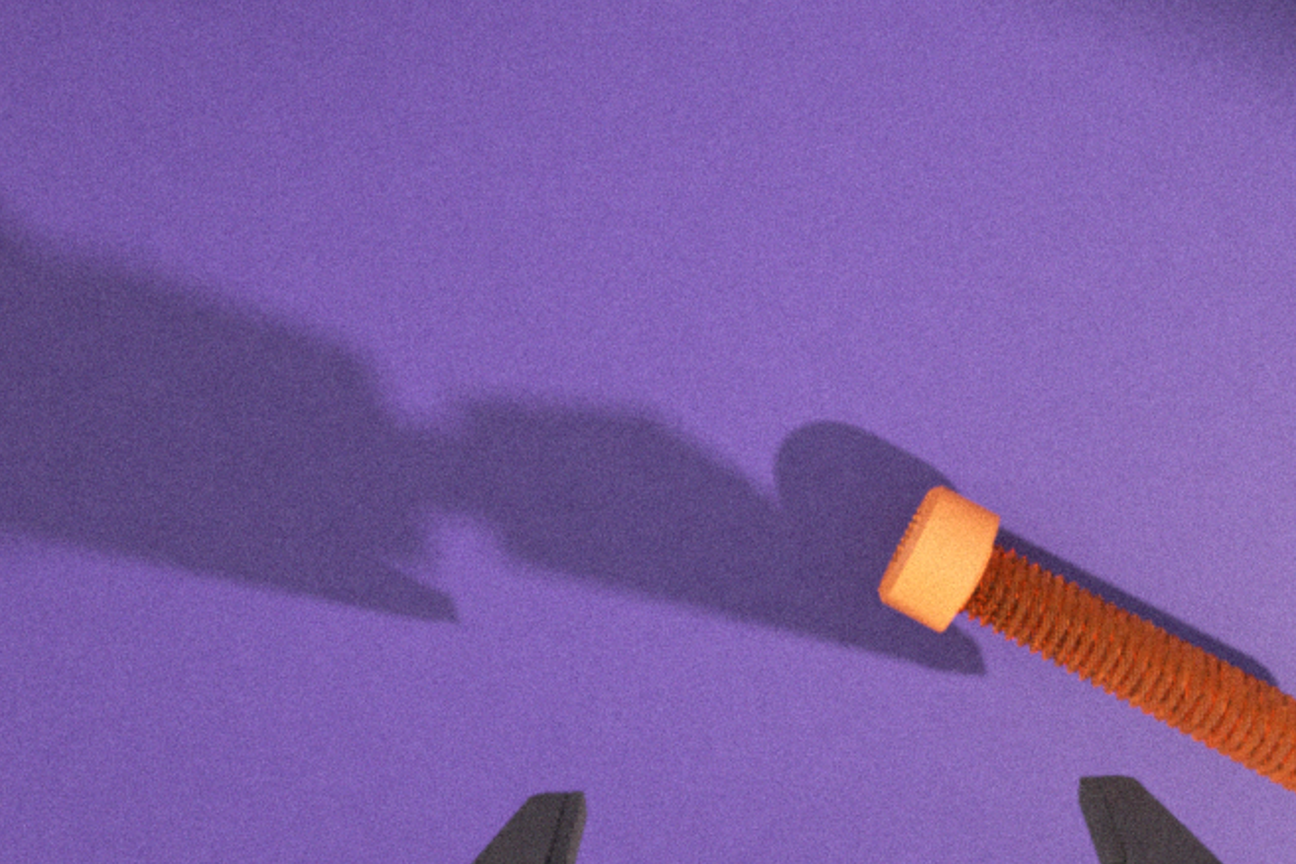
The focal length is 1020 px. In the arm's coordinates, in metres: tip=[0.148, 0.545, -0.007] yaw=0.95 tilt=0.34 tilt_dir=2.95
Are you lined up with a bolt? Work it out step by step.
Bolt: at (1111, 648)
Going straight down, the gripper lands at: (848, 729)
Error right in the image ≈ 0.038 m
Error up in the image ≈ 0.017 m
Image right, in the arm's axes = (cos(yaw), sin(yaw)) = (cos(0.95), sin(0.95)) = (0.582, 0.813)
Image up, in the arm's axes = (-sin(yaw), cos(yaw)) = (-0.813, 0.582)
Move = error right * image right + error up * image up = 0.038 * (0.582, 0.813) + 0.017 * (-0.813, 0.582) = (0.008, 0.041) m
New position = tip + move = (0.148, 0.545) + (0.008, 0.041) = (0.156, 0.586) m
Length of the move = sqrt(0.008^2 + 0.041^2) = 0.042 m
Lined up (within 0.02 m)? 0.042 >= 0.02, so no
